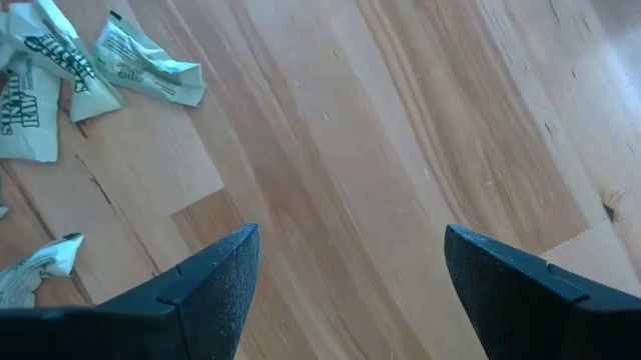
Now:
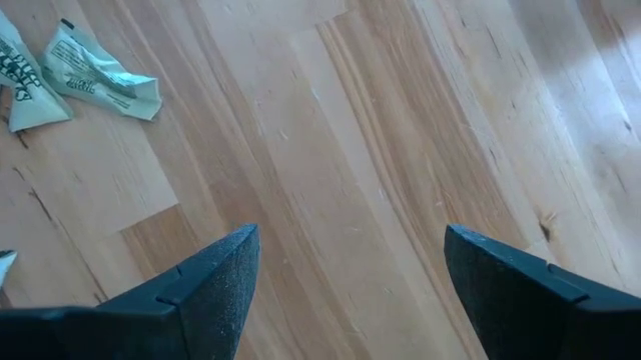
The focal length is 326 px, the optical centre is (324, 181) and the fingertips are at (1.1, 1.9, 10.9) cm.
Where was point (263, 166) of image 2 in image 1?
[306, 149]
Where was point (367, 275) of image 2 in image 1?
[412, 256]
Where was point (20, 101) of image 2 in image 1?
[79, 93]
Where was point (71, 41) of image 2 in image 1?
[120, 32]
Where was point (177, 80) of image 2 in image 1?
[218, 65]
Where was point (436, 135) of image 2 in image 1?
[486, 111]
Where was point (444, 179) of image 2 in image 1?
[494, 158]
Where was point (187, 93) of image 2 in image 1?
[229, 77]
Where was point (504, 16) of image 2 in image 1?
out of view
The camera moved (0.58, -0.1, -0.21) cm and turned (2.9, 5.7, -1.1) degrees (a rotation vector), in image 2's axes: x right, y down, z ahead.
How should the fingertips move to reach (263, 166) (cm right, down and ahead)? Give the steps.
In image 1: (306, 149)
Lens distortion: small
Without the rotation = (306, 149) rotated by (-2.9, -5.7, 1.1) degrees = (274, 165)
Parallax in x = 274 - 263 = 11 px
Pixels from centre = 274 - 324 = -50 px
Depth = (focal length * move right - pixels from centre * move ahead) / parallax = (326 * 0.58 - (-50) * (-0.21)) / 11 = (189.08 - 10.5) / 11 = 178.58 / 11 = 16.2 cm
Right of the camera = (x - centre x) * depth / focal length = (263 - 324) * 16.2 / 326 = -3.0 cm
Down from the camera = (y - centre y) * depth / focal length = (166 - 181) * 16.2 / 326 = -0.7 cm
From the fingertips = (right, down, depth) - fingertips = (-3.0, -0.7, 16.2) - (1.1, 1.9, 10.9) = (-4.1, -2.6, 5.3) cm
Would closing now pinch that exact spot? no
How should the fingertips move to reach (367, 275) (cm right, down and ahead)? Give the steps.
In image 1: (412, 256)
Lens distortion: small, but there's too little parallax to triangulate reliably
Estimated depth: about 17.7 cm
Right of the camera = (x - centre x) * depth / focal length = (367 - 324) * 17.7 / 326 = 2.3 cm
Down from the camera = (y - centre y) * depth / focal length = (275 - 181) * 17.7 / 326 = 5.1 cm
From the fingertips = (right, down, depth) - fingertips = (2.3, 5.1, 17.7) - (1.1, 1.9, 10.9) = (1.2, 3.2, 6.8) cm
Would closing now pinch that exact spot? no
